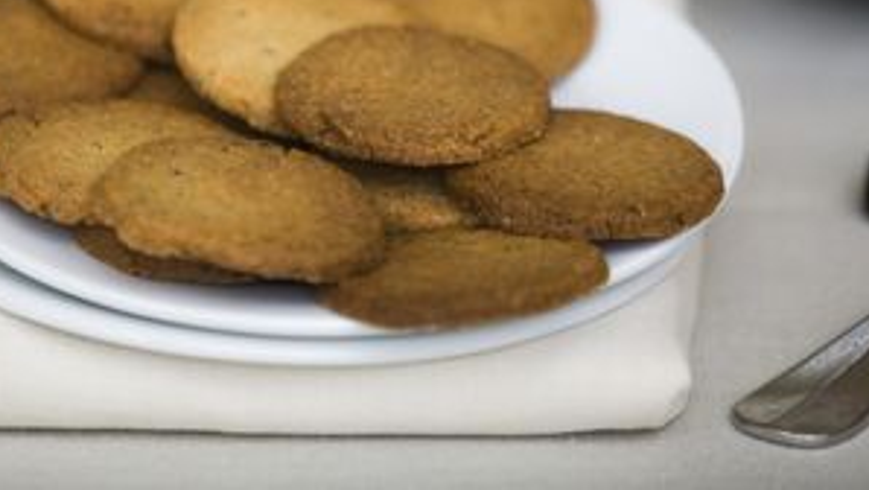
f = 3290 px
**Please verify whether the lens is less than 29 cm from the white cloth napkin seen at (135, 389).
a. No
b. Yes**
a

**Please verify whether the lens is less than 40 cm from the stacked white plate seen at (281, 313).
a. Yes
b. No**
b

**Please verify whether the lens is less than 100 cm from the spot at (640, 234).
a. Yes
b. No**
a

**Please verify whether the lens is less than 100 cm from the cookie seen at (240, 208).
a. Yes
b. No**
a

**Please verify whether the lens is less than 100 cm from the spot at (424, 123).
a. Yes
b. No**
a

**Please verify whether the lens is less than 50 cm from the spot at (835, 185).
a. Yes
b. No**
b

